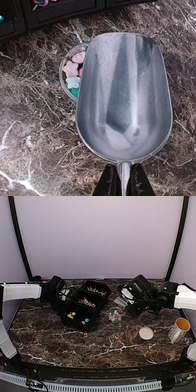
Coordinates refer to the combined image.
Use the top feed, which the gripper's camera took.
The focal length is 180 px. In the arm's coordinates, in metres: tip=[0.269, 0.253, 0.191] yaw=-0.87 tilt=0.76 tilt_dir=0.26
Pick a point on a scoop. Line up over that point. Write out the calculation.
Scoop: pixel (125, 91)
Spot straight below the gripper: (79, 140)
Offset right in the picture ≈ 0.011 m
Offset up in the picture ≈ 0.051 m
Picture right, in the arm's axes = (cos(yaw), sin(yaw)) = (cos(-0.87), sin(-0.87)) = (0.645, -0.764)
Picture up, in the arm's axes = (-sin(yaw), cos(yaw)) = (0.764, 0.645)
Move = offset right · picture right + offset up · picture up = 0.011 · (0.645, -0.764) + 0.051 · (0.764, 0.645) = (0.046, 0.024) m
New position = tip + move = (0.269, 0.253) + (0.046, 0.024) = (0.315, 0.277) m
Distance to move = √(0.046² + 0.024²) = 0.052 m
Lined up to begin with (within 0.02 m)? 0.052 ≥ 0.02, so no
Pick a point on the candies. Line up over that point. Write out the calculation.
Candies: pixel (71, 68)
Spot straight below the gripper: (79, 140)
Offset right in the picture ≈ -0.019 m
Offset up in the picture ≈ 0.104 m
Picture right, in the arm's axes = (cos(yaw), sin(yaw)) = (cos(-0.87), sin(-0.87)) = (0.645, -0.764)
Picture up, in the arm's axes = (-sin(yaw), cos(yaw)) = (0.764, 0.645)
Move = offset right · picture right + offset up · picture up = -0.019 · (0.645, -0.764) + 0.104 · (0.764, 0.645) = (0.067, 0.082) m
New position = tip + move = (0.269, 0.253) + (0.067, 0.082) = (0.336, 0.335) m
Distance to move = √(0.067² + 0.082²) = 0.106 m
Lined up to begin with (within 0.02 m)? 0.106 ≥ 0.02, so no
